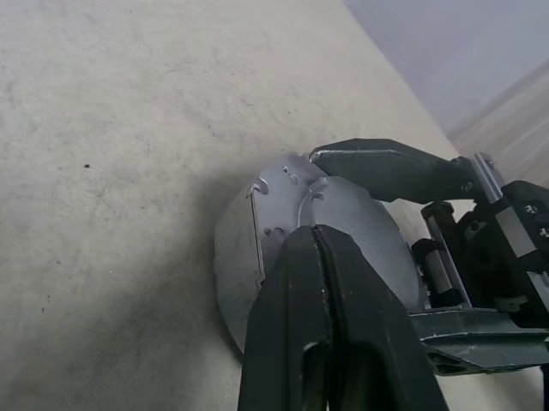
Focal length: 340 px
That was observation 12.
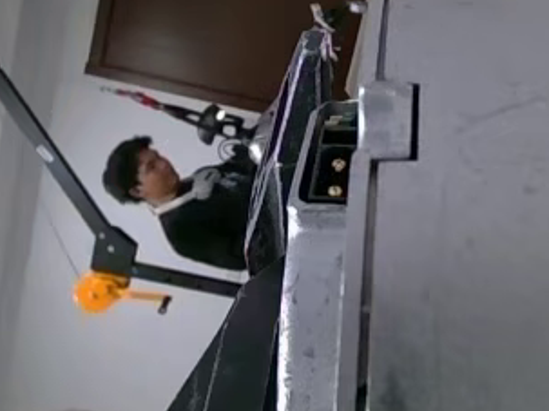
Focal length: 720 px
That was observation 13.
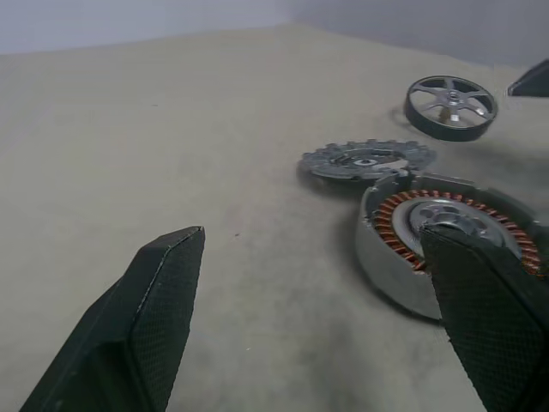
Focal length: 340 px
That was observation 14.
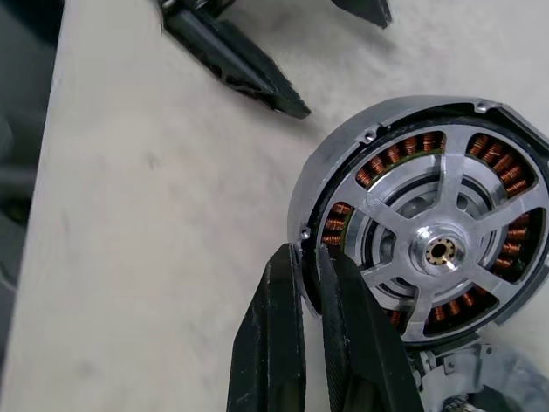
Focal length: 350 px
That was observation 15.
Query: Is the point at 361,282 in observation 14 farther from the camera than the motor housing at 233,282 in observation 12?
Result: Yes
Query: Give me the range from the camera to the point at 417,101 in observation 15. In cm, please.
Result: Approx. 9.4 cm
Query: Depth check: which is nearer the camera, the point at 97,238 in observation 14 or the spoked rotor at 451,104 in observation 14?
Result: The point at 97,238 in observation 14
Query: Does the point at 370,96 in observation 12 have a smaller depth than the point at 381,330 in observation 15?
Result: No
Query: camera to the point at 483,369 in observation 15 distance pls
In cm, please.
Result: Approx. 12.3 cm
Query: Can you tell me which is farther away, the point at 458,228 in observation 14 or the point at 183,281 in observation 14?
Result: The point at 458,228 in observation 14
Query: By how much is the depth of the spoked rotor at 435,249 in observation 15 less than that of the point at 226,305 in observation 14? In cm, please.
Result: 4.1 cm
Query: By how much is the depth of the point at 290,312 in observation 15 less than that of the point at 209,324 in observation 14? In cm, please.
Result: 6.6 cm
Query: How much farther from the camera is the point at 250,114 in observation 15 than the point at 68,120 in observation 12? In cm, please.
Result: 7.1 cm
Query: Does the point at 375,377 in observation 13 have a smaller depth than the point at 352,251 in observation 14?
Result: Yes
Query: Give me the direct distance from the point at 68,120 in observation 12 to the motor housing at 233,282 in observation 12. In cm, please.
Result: Approx. 8.0 cm
